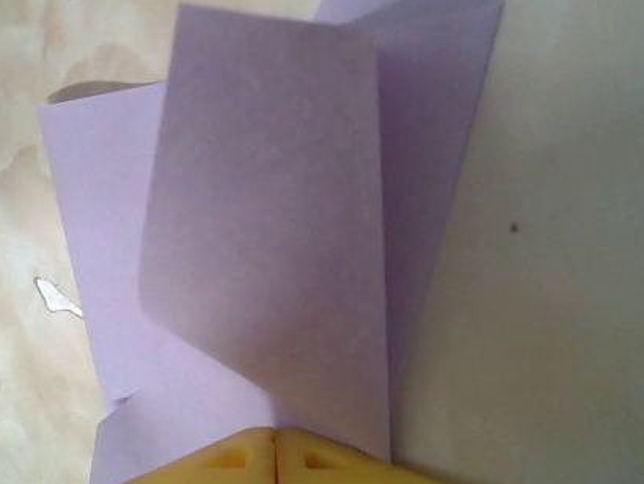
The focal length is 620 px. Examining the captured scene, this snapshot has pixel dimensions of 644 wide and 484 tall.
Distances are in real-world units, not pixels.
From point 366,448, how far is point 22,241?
83 millimetres

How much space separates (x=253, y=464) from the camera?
0.256 ft

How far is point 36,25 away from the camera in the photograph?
10.0cm

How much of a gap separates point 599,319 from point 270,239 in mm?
39

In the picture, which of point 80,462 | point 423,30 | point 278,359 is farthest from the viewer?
point 80,462

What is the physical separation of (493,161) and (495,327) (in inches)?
0.71

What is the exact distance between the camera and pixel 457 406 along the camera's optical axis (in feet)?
0.242

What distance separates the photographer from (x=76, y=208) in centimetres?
10.6

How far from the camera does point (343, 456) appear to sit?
81mm

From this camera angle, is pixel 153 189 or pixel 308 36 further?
pixel 153 189

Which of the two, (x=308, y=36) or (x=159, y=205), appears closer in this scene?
(x=308, y=36)

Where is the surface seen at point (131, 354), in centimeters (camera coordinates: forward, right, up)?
(10.9, -3.4, -2.0)

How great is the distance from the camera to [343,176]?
0.072 meters

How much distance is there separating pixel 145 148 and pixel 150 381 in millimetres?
42

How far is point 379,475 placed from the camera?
0.077m

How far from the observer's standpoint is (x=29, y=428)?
0.475 feet

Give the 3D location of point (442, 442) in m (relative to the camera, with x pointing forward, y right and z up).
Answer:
(0.076, 0.014, -0.024)

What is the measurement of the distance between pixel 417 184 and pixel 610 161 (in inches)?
0.76

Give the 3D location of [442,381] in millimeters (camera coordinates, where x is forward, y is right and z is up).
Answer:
(74, 14, -16)

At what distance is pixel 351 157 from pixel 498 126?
0.65 inches

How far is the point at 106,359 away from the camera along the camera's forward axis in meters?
0.113

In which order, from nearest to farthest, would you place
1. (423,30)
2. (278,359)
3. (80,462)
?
(423,30), (278,359), (80,462)
